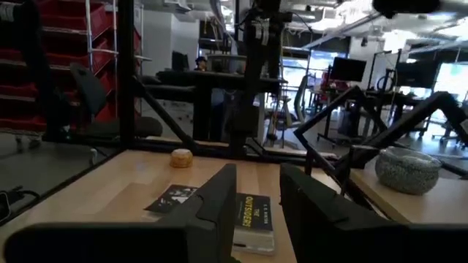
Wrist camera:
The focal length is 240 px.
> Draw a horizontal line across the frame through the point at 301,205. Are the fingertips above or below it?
In the frame, the fingertips are above the point at 301,205.
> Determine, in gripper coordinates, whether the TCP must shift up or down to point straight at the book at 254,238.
It's down in the gripper's frame.
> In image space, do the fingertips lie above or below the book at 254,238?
The fingertips appear above the book at 254,238 in the frame.
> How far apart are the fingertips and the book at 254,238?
294 mm away.
